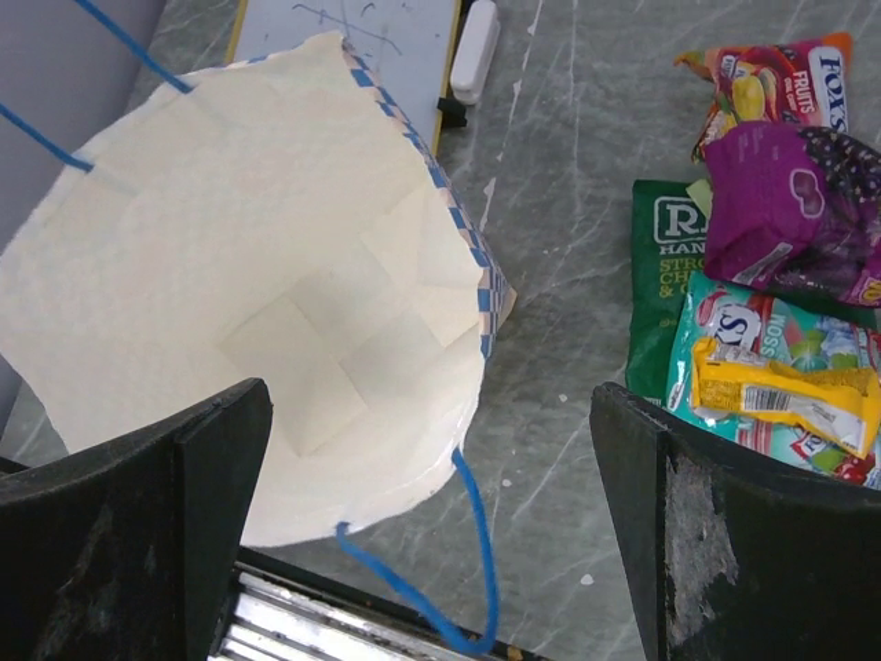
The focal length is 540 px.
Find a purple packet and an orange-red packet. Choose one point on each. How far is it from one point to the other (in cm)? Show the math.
Purple packet: at (796, 189), depth: about 39.5 cm
Orange-red packet: at (793, 81), depth: about 48.2 cm
Gap in the image plane: about 13.1 cm
Depth gap = 48.2 - 39.5 = 8.7 cm
Straight-line distance = sqrt(gap in the image plane^2 + depth gap^2) = sqrt(13.1^2 + 8.7^2) = 15.7 cm
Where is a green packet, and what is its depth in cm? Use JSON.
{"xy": [668, 226], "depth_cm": 49.5}
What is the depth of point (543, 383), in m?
0.514
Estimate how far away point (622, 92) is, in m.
0.558
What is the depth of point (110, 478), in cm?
8.1
